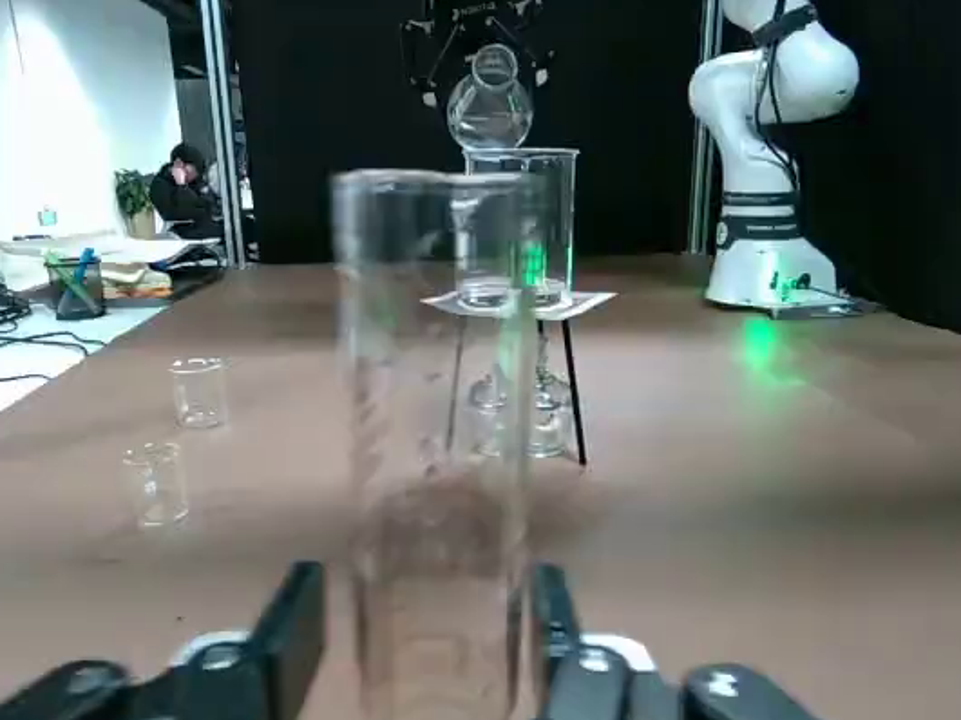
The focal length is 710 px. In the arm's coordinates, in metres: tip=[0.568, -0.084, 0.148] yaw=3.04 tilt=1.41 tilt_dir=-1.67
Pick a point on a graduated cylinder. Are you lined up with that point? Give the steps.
Graduated cylinder: at (429, 464)
Where the gripper would land, going straight down: (429, 593)
Error right in the picture ≈ 0.005 m
Error up in the picture ≈ -0.026 m (measured in the arm's xy plane; from this camera angle, the point appears above the landing spot)
Picture right, in the arm's axes = (cos(yaw), sin(yaw)) = (cos(3.04), sin(3.04)) = (-0.995, 0.101)
Picture up, in the arm's axes = (-sin(yaw), cos(yaw)) = (-0.101, -0.995)
Move = error right × picture right + error up × picture up = 0.005 × (-0.995, 0.101) + (-0.026) × (-0.101, -0.995) = (-0.002, 0.026) m
Goal = tip + move = (0.568, -0.084) + (-0.002, 0.026) = (0.566, -0.058) m
Distance to move = √((-0.002)² + 0.026²) = 0.026 m
Lined up (within 0.02 m)? 0.026 ≥ 0.02, so no
